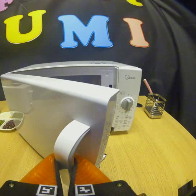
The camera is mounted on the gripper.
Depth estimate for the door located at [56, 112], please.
13.5 cm
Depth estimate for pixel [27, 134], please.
23.7 cm
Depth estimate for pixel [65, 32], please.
60.6 cm
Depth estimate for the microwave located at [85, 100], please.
10.8 cm
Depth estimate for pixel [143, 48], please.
72.4 cm
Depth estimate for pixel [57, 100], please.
12.7 cm
